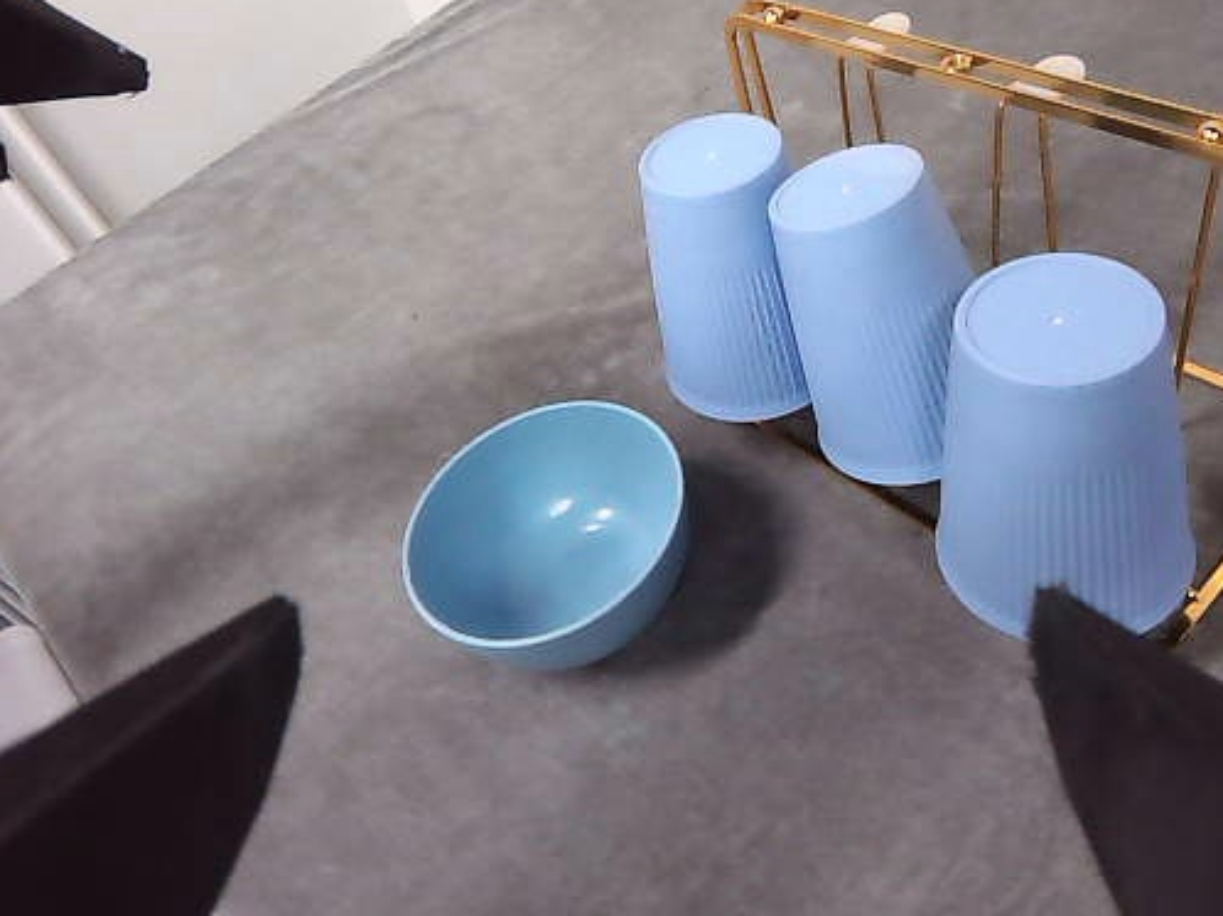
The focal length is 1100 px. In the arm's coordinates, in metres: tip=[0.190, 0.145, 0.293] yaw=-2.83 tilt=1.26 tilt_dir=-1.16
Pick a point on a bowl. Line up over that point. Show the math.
Bowl: pixel (543, 536)
Where the gripper would land: below the picture
Gap right in the picture ≈ -0.134 m
Gap up in the picture ≈ 0.254 m
Picture right, in the arm's axes = (cos(yaw), sin(yaw)) = (cos(-2.83), sin(-2.83)) = (-0.952, -0.307)
Picture up, in the arm's axes = (-sin(yaw), cos(yaw)) = (0.307, -0.952)
Move = gap right × picture right + gap up × picture up = -0.134 × (-0.952, -0.307) + 0.254 × (0.307, -0.952) = (0.206, -0.201) m
New position = tip + move = (0.190, 0.145) + (0.206, -0.201) = (0.396, -0.056) m
Length of the move = √(0.206² + (-0.201)²) = 0.288 m
Lined up before the move (within 0.02 m)? 0.288 ≥ 0.02, so no
